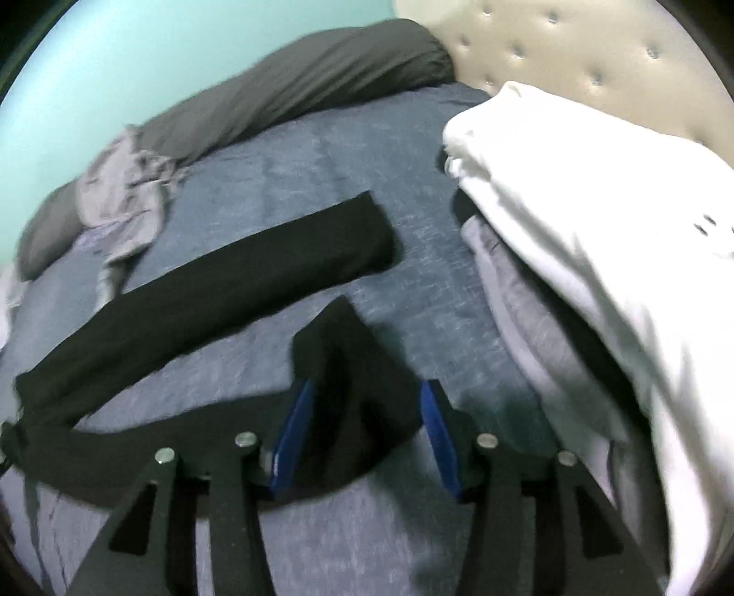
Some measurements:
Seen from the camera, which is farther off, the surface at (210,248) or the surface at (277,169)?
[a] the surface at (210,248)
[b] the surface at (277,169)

b

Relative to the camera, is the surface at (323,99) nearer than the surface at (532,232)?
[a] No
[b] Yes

a

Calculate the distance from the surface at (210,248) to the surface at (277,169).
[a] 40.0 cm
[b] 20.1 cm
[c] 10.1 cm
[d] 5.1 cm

b

